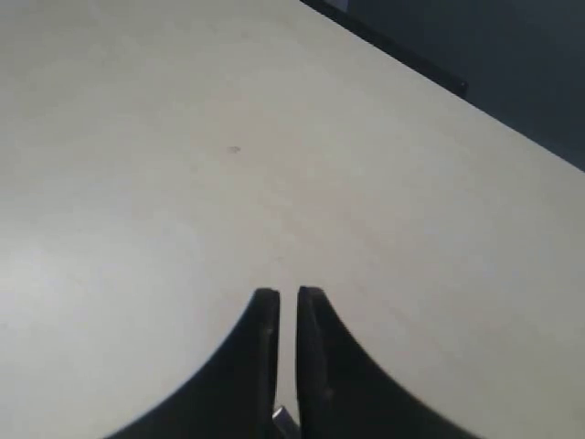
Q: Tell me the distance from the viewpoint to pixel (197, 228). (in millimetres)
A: I'd say 294 millimetres.
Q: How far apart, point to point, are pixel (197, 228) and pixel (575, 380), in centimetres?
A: ~23.4 centimetres
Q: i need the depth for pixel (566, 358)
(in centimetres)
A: That's 25.3 centimetres.
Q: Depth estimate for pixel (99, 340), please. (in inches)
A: Maybe 9.5 inches.
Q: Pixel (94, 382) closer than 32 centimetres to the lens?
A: yes
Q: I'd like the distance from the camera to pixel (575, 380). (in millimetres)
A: Somewhere near 245 millimetres.
